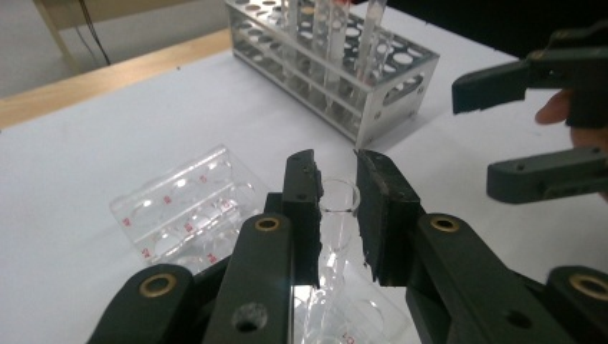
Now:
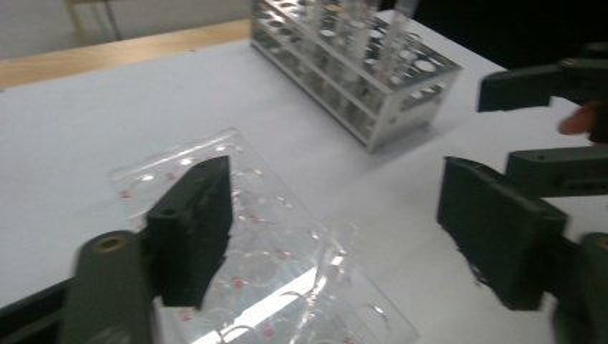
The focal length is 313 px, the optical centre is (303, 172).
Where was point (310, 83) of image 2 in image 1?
[295, 87]
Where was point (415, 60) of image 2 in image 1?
[392, 54]
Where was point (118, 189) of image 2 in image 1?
[120, 218]
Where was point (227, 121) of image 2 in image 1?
[218, 134]
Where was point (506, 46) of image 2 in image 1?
[491, 20]
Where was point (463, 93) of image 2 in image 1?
[448, 78]
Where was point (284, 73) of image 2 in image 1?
[269, 80]
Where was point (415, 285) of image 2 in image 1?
hidden
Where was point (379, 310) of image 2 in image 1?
[373, 304]
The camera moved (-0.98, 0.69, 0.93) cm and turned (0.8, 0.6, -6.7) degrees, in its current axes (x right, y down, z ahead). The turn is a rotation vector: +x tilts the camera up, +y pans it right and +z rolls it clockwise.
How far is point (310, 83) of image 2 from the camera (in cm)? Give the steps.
Same point in image 1: (295, 87)
Lens distortion: small
Without the rotation = (295, 87) rotated by (-0.8, -0.6, 6.7) degrees = (301, 91)
Parallax in x = 301 − 310 = -9 px, too small to triangulate
Depth by eye ≈ 35.3 cm
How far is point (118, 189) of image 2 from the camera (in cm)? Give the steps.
Same point in image 1: (120, 218)
Lens distortion: small
Without the rotation = (120, 218) rotated by (-0.8, -0.6, 6.7) degrees = (111, 201)
Parallax in y = 201 − 189 = 12 px
Pixels from centre = 201 − 172 = 29 px
Depth = (focal length × move down − pixels from centre × move ahead) / parallax = (313 × 0.69 − 29 × 0.93) / 12 = (215.97 − 26.97) / 12 = 189 / 12 = 15.8 cm
